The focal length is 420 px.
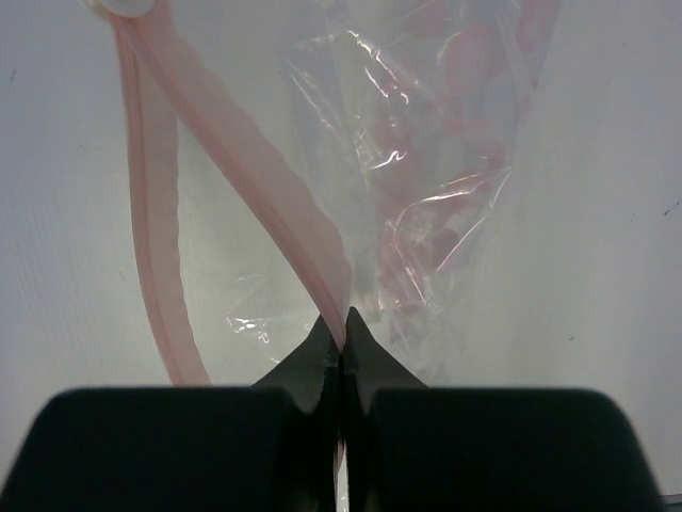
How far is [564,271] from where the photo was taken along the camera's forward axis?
0.328 meters

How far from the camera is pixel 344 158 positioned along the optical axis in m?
0.289

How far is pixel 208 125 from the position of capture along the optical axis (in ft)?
0.899

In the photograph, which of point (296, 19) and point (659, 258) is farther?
point (659, 258)

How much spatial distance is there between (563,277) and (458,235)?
95mm

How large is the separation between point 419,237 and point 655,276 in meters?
0.203

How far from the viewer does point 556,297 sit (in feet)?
1.096

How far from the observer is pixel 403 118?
28.3cm

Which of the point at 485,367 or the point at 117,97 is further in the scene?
the point at 485,367

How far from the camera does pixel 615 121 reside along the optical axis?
29.5 centimetres

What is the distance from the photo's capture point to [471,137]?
11.40 inches

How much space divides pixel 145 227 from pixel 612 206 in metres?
0.343

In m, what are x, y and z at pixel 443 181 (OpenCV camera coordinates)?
(0.071, -0.056, 0.299)

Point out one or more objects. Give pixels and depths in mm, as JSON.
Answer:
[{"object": "pink zipper", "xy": [261, 196], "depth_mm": 291}]

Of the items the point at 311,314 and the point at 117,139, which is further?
the point at 311,314

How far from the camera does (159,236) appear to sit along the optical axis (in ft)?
0.945

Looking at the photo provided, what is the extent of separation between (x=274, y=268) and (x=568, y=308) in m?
0.239

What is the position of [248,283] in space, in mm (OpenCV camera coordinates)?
(-70, 16, 304)
